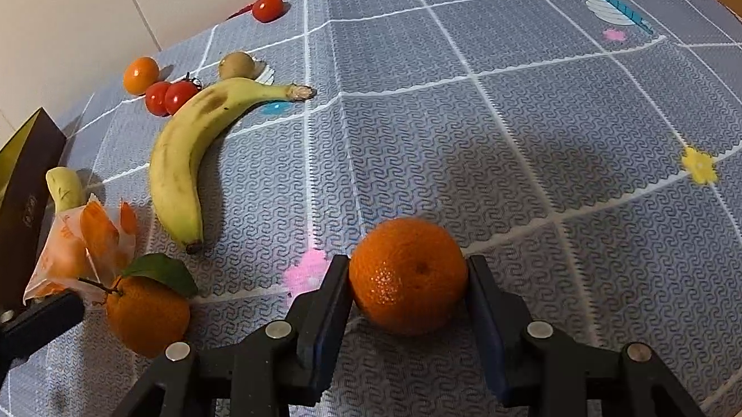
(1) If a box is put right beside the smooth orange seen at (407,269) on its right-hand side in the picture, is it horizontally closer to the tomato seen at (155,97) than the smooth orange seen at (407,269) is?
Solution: no
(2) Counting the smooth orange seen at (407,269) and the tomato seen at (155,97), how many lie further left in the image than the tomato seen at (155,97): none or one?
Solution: none
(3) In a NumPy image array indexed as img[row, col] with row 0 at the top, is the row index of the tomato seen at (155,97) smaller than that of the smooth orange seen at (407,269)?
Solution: yes
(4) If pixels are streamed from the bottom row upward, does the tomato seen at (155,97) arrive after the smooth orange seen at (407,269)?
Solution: yes
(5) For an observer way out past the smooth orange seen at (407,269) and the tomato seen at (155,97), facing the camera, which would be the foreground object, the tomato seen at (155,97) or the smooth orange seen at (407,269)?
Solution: the tomato
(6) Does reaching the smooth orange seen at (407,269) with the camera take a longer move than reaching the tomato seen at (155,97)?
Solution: no
